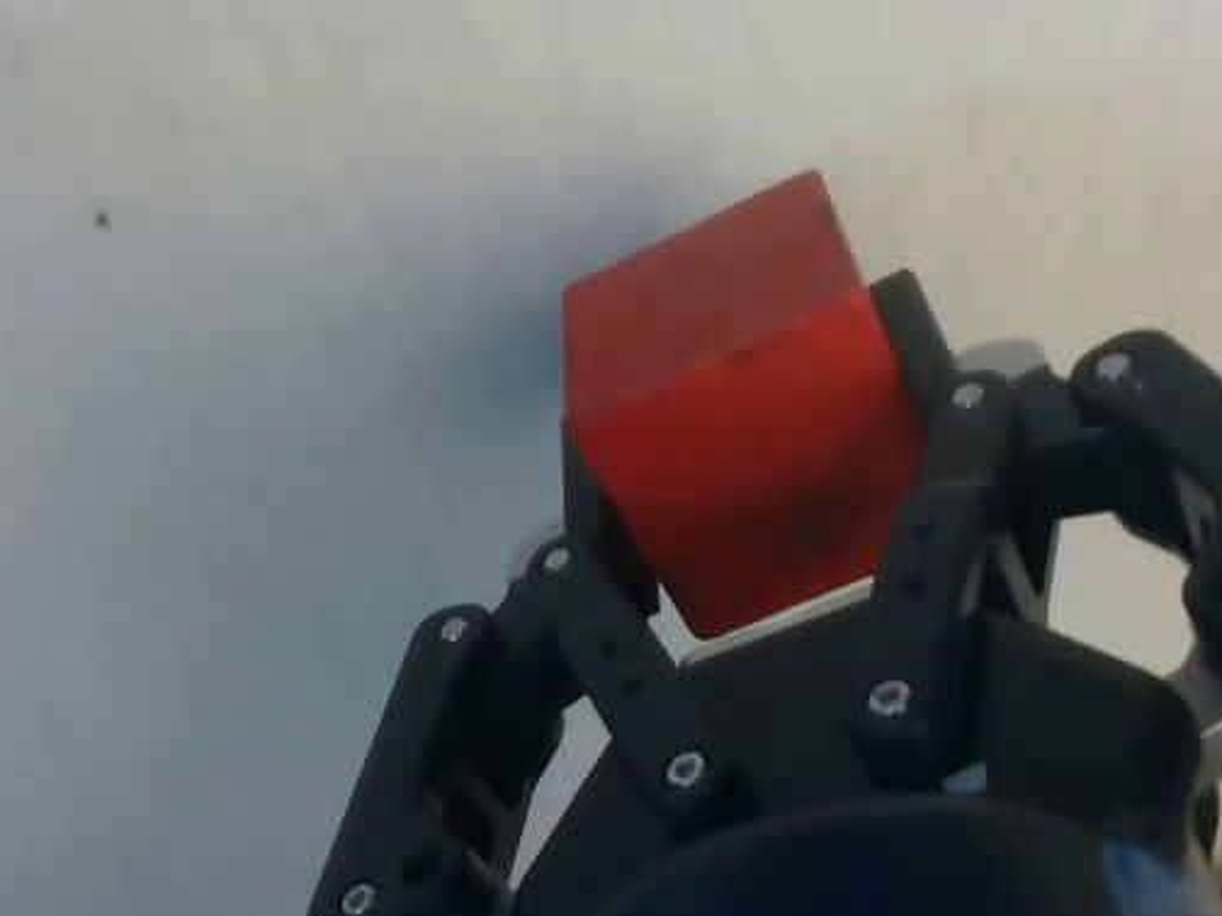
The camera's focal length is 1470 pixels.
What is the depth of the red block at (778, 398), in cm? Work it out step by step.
True size: about 4.2 cm
Opposite edges: (595, 475), (891, 351)
Apparent size = sqrt((891 - 595)^2 + (475 - 351)^2) = 321 px
Depth = focal length * true size / apparent size = 1470 * 4.2 / 321 = 19.2 cm
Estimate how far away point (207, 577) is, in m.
0.360
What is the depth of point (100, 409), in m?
0.333
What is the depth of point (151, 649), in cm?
37.2
